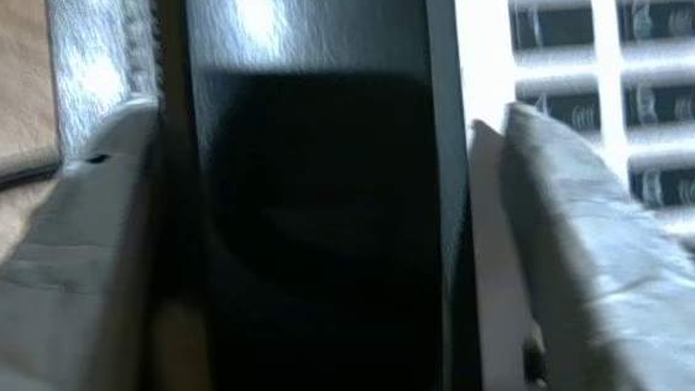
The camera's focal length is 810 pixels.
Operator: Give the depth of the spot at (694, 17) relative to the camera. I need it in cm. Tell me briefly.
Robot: Roughly 15.5 centimeters.
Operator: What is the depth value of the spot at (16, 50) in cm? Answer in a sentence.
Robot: It's roughly 16.1 centimeters from the lens.
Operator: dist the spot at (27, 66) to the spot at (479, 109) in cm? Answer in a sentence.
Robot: They're about 10.0 centimeters apart.
